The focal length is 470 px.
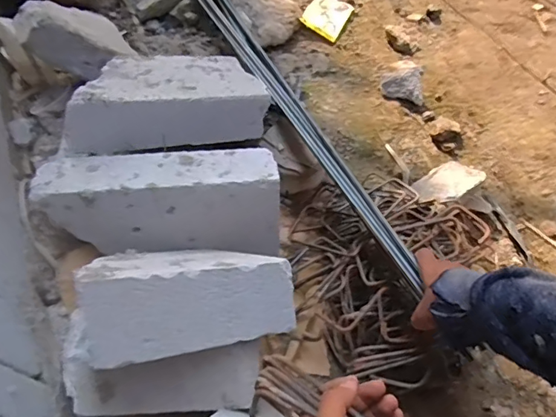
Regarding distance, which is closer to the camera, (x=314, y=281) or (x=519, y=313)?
(x=519, y=313)

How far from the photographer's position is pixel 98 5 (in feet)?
3.426

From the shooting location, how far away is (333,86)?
0.951 meters

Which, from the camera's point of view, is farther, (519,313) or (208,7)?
(208,7)

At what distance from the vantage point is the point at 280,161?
775 millimetres

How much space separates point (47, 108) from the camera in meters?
0.834

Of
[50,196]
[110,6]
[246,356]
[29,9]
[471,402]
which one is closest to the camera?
[246,356]

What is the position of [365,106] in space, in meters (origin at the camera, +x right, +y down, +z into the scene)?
(0.172, -0.200, 0.928)

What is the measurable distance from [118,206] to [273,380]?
308 mm

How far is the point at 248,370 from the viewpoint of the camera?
48.5 centimetres

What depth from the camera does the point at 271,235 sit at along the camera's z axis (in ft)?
2.055

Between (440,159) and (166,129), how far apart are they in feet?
1.678

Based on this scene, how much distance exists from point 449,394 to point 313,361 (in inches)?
7.60

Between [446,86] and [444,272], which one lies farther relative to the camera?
[446,86]

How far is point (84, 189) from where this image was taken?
568 mm

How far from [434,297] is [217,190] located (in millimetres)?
278

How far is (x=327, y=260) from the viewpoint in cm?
70.5

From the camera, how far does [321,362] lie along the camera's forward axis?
66.1 centimetres

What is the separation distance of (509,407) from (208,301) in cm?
48.1

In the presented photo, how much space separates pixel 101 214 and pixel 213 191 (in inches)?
5.54

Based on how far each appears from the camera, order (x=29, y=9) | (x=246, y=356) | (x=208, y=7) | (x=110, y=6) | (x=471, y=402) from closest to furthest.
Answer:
(x=246, y=356) < (x=471, y=402) < (x=29, y=9) < (x=208, y=7) < (x=110, y=6)

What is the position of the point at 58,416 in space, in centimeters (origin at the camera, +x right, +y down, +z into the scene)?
(-26.1, 24.7, 56.4)

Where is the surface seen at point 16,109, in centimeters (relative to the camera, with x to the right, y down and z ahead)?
(-46.9, -17.9, 85.3)
